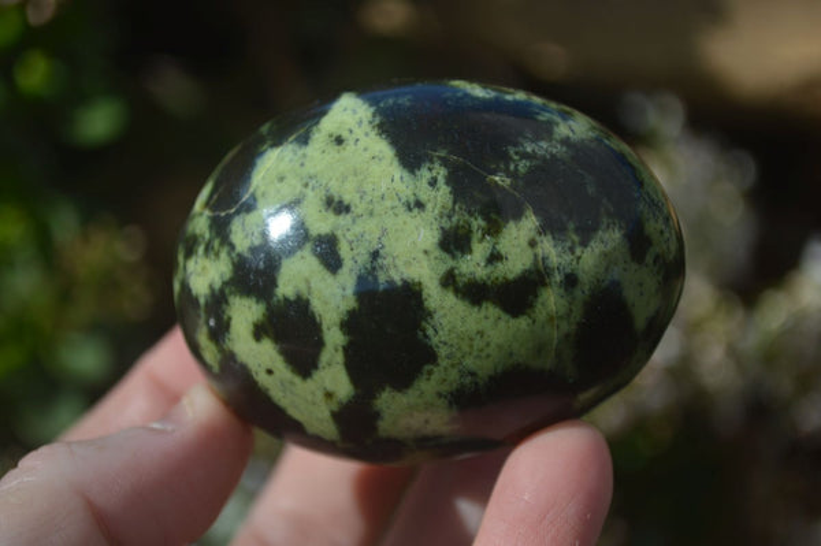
The breadth of the green and black spotted stone located at <424, 271> is about 6.9 centimetres.
